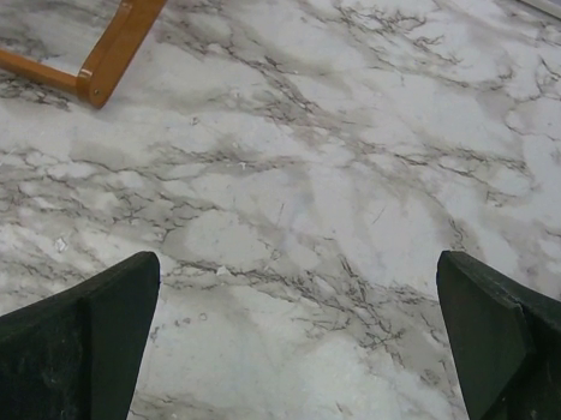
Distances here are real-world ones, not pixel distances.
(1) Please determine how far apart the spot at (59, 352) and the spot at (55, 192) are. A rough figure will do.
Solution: 13 in
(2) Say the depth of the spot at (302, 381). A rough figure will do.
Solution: 14 in
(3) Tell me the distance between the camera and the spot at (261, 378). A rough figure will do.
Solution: 14 in
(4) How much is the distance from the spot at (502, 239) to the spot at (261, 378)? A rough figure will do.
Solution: 9 in
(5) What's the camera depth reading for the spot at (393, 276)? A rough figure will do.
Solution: 15 in
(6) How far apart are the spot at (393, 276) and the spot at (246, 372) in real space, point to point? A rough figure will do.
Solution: 5 in
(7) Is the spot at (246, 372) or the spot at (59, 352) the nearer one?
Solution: the spot at (59, 352)
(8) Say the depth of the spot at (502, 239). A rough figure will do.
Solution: 16 in
